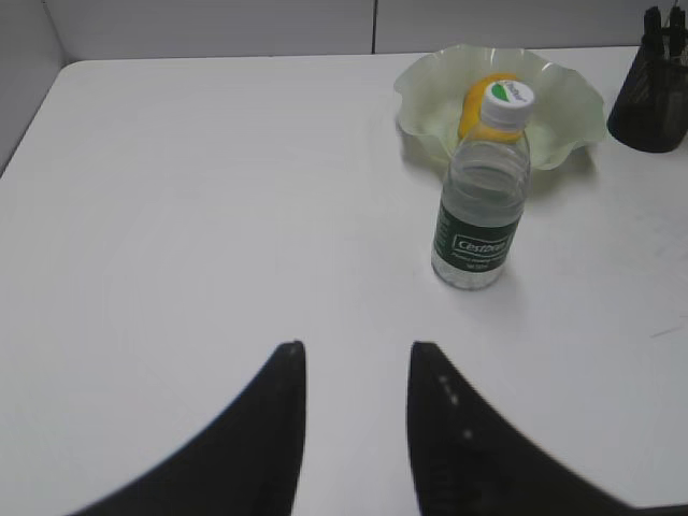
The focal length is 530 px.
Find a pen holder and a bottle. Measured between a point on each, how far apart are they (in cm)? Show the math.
Pen holder: pixel (648, 118), depth ≈ 54.6 cm
Bottle: pixel (488, 177), depth ≈ 35.5 cm
Gap in the image plane ≈ 23.0 cm
Depth gap = 54.6 - 35.5 = 19.1 cm
Straight-line distance = √(gap in the image plane² + depth gap²) = √(23.0² + 19.1²) = 29.9 cm
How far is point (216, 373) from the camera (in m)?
0.38
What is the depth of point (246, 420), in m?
0.08
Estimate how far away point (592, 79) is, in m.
0.66
